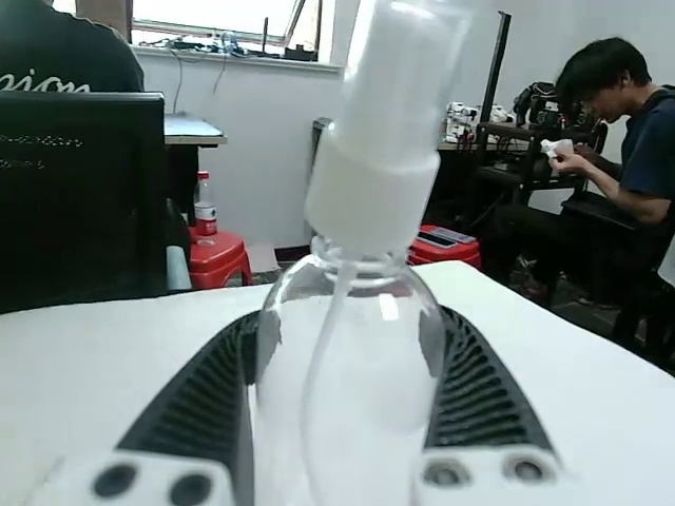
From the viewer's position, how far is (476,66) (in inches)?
101.05

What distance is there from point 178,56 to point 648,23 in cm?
233.5

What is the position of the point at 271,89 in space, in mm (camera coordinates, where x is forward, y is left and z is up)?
(2138, 343, 738)

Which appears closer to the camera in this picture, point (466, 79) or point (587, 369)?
point (587, 369)

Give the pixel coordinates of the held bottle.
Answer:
[348,381]

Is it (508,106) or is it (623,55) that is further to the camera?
(508,106)

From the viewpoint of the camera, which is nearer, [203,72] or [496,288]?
[496,288]

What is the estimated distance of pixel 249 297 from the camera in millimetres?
494

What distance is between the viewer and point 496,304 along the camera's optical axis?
1.786 feet

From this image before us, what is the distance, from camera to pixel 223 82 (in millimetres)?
2018

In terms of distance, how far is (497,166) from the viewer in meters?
2.02

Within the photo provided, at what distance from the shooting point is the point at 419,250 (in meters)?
1.69

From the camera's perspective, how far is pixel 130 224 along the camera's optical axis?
0.57 meters

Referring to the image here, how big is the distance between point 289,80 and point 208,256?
1109 mm

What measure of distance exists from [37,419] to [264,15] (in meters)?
2.28

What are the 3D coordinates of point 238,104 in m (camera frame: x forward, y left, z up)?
(2.079, 0.476, 0.649)

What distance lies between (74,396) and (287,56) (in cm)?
219.9

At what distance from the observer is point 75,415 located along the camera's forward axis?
30.7cm
